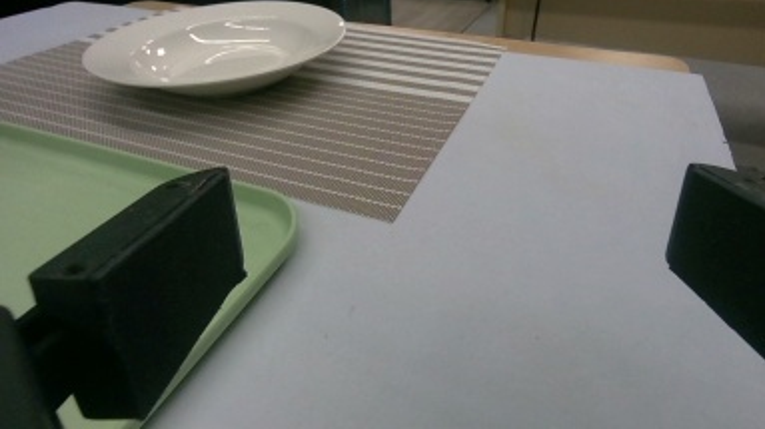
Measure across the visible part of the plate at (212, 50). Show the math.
Real size ≈ 19.8 cm
Opposite edges: (85, 65), (343, 36)
Size in pixels = √((343 - 85)² + (65 - 36)²) = 260 px
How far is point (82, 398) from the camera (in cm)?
6.0
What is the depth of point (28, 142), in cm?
29.3
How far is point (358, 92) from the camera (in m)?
0.37
